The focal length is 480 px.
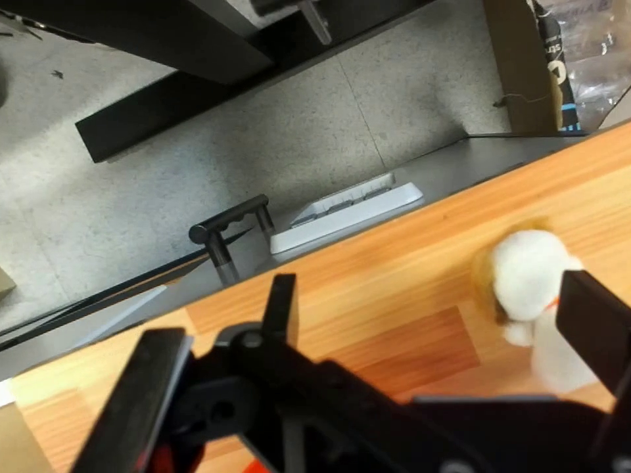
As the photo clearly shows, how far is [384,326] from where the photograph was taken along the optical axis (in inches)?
8.71

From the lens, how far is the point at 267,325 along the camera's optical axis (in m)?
0.12

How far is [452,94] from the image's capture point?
2.415ft

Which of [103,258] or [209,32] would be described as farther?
[103,258]

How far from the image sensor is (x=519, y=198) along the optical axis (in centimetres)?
20.1

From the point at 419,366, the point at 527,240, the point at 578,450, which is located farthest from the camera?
the point at 419,366

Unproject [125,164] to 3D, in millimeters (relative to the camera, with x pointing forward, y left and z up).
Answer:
(851, 323, 123)

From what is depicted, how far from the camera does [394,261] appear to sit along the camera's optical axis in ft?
0.71

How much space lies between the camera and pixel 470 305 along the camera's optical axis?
0.698ft

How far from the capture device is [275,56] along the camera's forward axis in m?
0.74

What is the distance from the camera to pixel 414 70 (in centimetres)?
74.0

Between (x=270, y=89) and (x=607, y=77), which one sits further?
(x=270, y=89)

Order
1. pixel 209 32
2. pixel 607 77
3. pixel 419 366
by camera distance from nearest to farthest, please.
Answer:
pixel 419 366 < pixel 209 32 < pixel 607 77

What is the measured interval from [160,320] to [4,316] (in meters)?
0.88

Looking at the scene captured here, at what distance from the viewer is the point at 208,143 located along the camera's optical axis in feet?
2.69

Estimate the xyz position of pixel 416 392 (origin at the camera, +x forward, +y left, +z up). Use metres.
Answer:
(0.224, -0.048, -0.074)

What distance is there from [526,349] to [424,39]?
24.83 inches

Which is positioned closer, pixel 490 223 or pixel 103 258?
pixel 490 223

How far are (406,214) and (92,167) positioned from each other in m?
0.78

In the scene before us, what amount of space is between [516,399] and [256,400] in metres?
0.06

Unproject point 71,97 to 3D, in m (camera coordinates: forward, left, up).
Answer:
(0.841, 0.406, 0.233)

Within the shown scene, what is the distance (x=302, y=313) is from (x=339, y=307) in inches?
0.69

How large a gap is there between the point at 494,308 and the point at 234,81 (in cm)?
63.2
